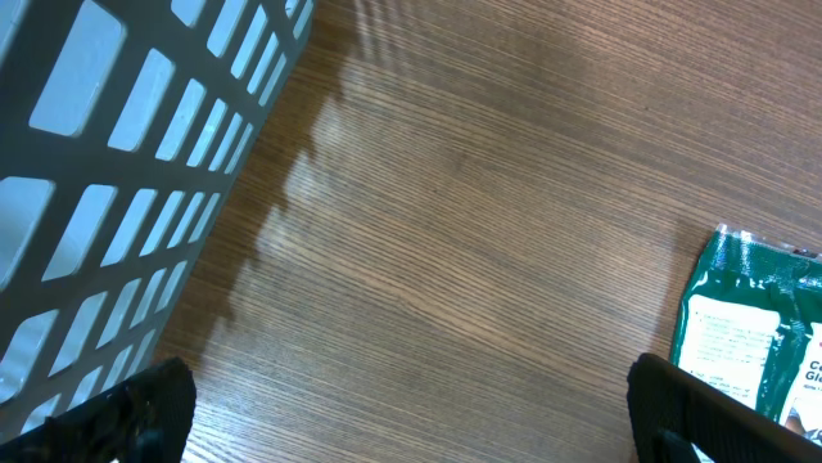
Lining the jaws up with the grey slatted basket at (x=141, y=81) requires a translation of 6.5 cm left and 6.1 cm up.
Along the camera's viewing axis, the wipes packet is 25.4 cm out.
Looking down the gripper's axis, the fingertips are behind the grey slatted basket by 3.6 cm.
